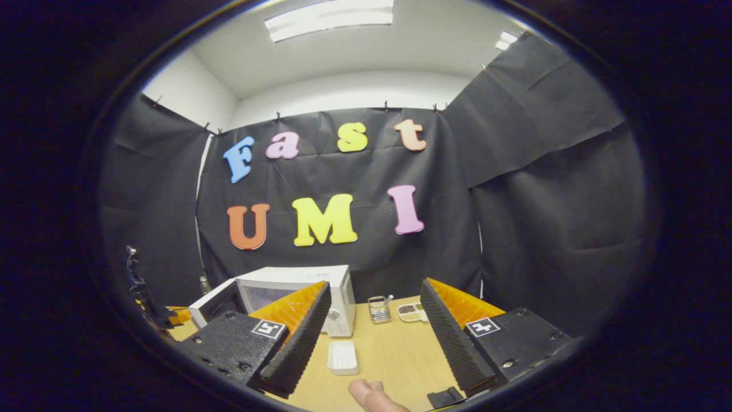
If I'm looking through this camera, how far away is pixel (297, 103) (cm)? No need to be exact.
The camera is 124 cm from pixel (297, 103).
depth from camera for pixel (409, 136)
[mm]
About 1098 mm from the camera.
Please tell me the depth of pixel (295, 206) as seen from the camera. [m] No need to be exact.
Somewhere near 0.99 m.
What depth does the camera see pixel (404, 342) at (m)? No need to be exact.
Approximately 0.43 m.
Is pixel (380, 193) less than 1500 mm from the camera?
yep
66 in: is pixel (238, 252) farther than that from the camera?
nope
